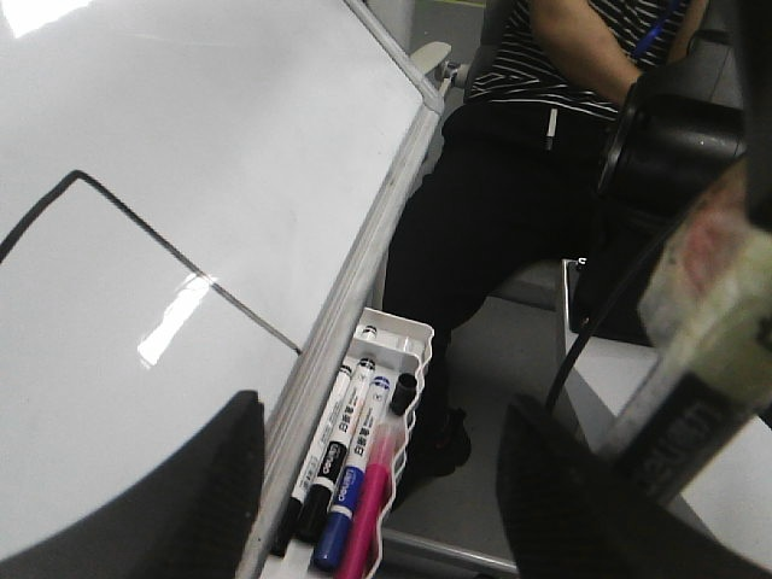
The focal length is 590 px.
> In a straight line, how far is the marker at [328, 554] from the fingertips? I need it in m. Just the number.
0.292
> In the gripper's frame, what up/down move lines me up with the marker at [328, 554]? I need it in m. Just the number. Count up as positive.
-0.223
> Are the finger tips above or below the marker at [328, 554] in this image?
above
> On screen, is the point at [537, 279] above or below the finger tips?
above
